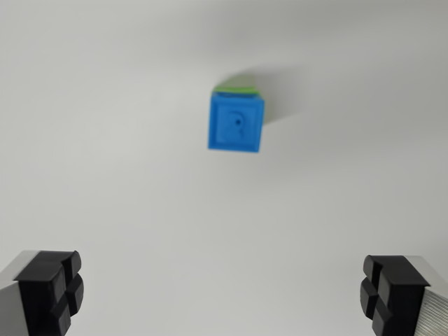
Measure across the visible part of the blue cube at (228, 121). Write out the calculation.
Real size ≈ 5.2 cm
Edge pixels: (210, 120), (262, 123)
Size in pixels = √((262 - 210)² + (123 - 120)²) = 52 px
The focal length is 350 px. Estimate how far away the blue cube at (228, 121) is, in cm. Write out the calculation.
Depth = focal length · real size / size in pixels = 350 · 5.2 / 52 = 35.0 cm
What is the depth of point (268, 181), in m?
0.484
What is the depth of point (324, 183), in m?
0.484
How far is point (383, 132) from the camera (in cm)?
46.3
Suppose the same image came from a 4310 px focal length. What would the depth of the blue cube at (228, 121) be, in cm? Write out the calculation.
Depth = focal length · real size / size in pixels = 4310 · 5.2 / 52 = 431.0 cm
